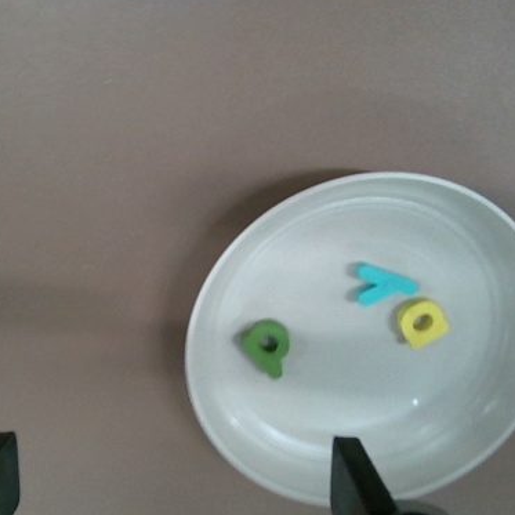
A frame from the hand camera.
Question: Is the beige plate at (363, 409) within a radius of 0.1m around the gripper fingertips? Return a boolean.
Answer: false

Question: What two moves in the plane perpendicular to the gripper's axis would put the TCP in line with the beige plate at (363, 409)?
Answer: right 0.102m / down 0.052m

